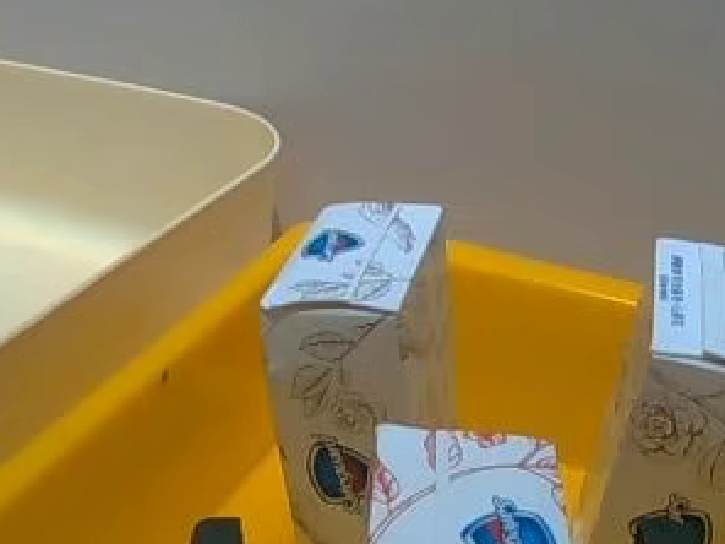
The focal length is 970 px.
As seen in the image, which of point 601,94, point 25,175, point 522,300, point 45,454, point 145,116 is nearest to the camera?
point 45,454

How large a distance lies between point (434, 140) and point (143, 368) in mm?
175

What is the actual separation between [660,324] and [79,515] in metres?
0.15

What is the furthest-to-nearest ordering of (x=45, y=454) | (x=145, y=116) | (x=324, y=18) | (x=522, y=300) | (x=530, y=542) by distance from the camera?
(x=145, y=116) > (x=324, y=18) > (x=522, y=300) > (x=45, y=454) > (x=530, y=542)

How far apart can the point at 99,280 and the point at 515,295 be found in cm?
12.9

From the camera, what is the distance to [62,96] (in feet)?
1.46

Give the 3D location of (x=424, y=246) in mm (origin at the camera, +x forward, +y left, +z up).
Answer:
(245, -16, 6)

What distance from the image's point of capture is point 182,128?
0.42m

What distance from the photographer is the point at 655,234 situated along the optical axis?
36.3 centimetres

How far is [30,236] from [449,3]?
9.21 inches

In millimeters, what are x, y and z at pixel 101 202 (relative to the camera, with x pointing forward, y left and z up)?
(458, 122, 32)

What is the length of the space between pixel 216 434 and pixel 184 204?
6.53 inches

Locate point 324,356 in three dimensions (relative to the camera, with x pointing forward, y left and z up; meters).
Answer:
(0.226, 0.009, -0.020)

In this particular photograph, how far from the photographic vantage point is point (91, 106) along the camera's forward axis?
441 mm

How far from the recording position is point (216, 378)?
0.29 meters

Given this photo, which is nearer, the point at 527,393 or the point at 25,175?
the point at 527,393

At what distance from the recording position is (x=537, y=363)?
31.7 cm

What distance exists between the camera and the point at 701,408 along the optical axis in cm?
21.1

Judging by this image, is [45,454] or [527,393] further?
[527,393]

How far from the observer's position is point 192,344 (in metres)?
0.27

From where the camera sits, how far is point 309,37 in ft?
1.28

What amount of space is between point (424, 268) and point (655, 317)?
0.06 m

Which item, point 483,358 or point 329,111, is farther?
point 329,111
